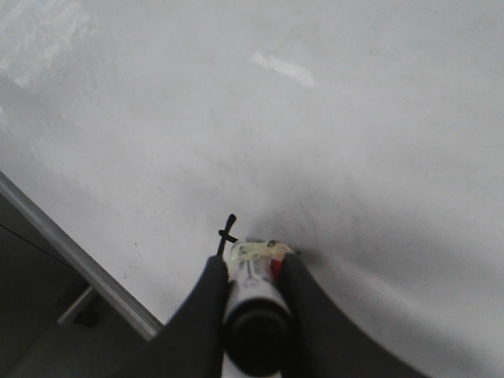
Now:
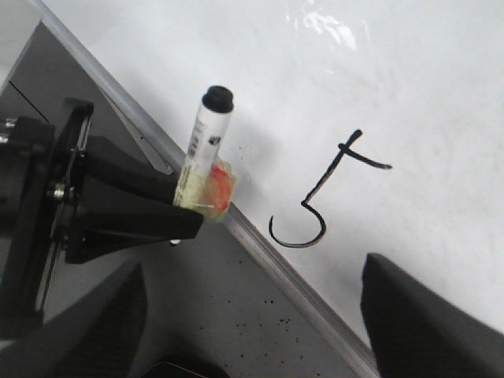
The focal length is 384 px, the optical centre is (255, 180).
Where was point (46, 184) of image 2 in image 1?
moved
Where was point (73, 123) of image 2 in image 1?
moved
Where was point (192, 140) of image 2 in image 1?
moved
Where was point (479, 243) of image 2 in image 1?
hidden
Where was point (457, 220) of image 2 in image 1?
hidden
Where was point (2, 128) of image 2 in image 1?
moved
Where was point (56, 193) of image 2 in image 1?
moved
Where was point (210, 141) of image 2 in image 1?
moved
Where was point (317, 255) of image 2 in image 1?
hidden
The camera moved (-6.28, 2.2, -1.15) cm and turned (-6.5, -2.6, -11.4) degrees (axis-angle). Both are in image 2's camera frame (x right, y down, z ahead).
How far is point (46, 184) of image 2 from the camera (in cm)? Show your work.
Same point in image 1: it moved, so can't triangulate
Depth ≈ 17.8 cm
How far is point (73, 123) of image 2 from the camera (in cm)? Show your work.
Same point in image 1: it moved, so can't triangulate
Depth ≈ 22.7 cm
